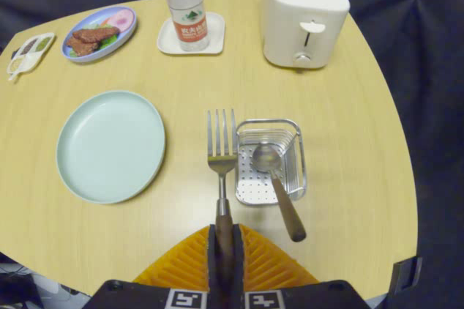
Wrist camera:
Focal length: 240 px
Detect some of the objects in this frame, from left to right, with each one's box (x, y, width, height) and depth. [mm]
- light green plate: [56, 90, 109, 114], 355 mm
- brown meat: [73, 26, 46, 17], 437 mm
- metal wire basket: [236, 119, 71, 86], 317 mm

